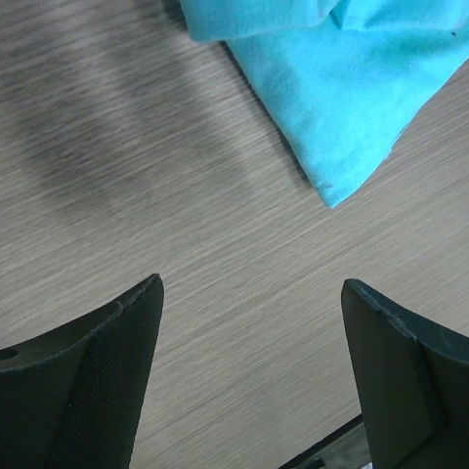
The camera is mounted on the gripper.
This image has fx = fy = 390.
What lateral offset do the fingertips have to make up to be aligned with the turquoise cloth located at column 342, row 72? (in centimetres) Answer: Right by 3.7 cm.
if the hand moves 10 cm straight ahead, does it still fall short of the turquoise cloth
(Y/N) Answer: N.
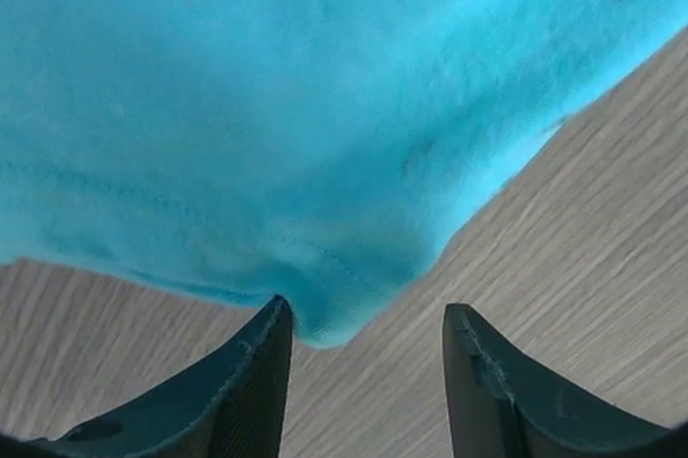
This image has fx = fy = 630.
What lateral offset do the fingertips have to make up to be aligned with the turquoise cloth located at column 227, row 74? (in centimetres) Answer: Left by 2.4 cm.
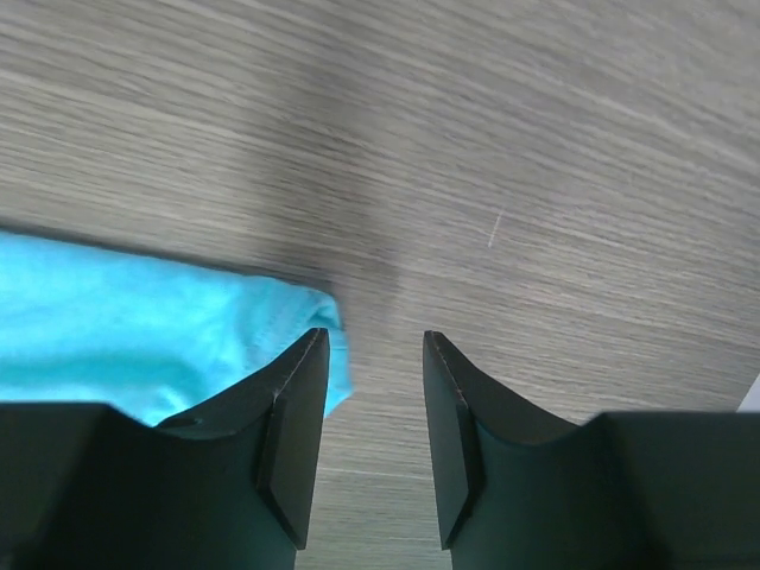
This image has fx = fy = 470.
What lateral offset do the fingertips have to make up to be aligned with the turquoise cloth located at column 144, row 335? (in centimetres) Answer: Left by 8.1 cm.
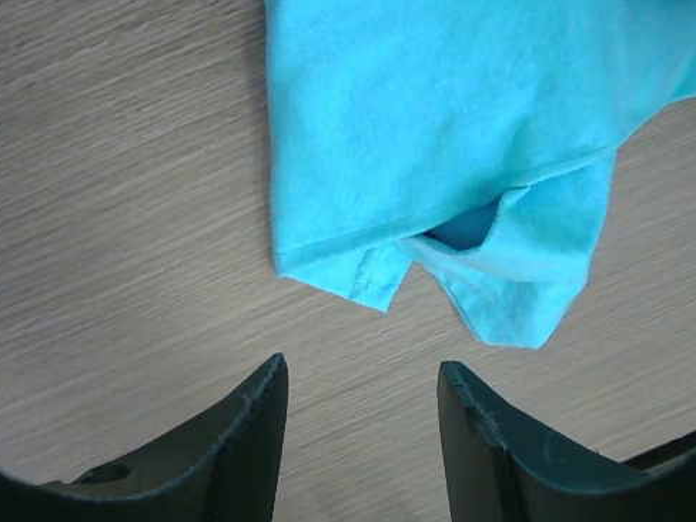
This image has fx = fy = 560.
What lateral offset do the fingertips have to make up to be aligned with the turquoise cloth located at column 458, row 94? (in centimetres) Answer: Right by 3.5 cm.
